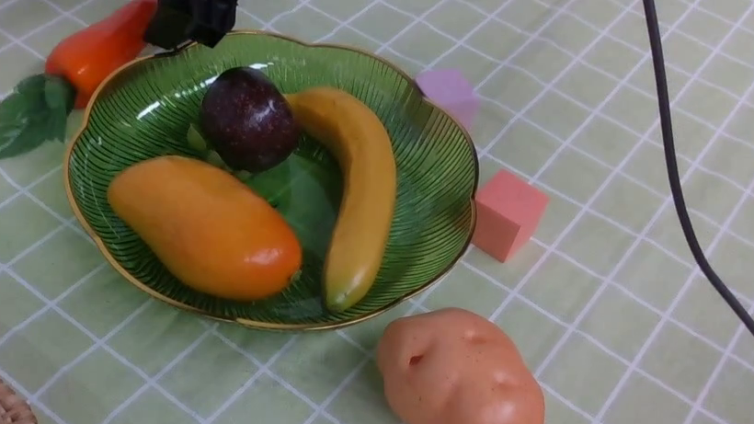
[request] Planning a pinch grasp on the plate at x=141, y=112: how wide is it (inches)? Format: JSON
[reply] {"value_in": 9.7}
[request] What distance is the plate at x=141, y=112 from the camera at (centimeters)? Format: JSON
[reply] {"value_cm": 54.5}
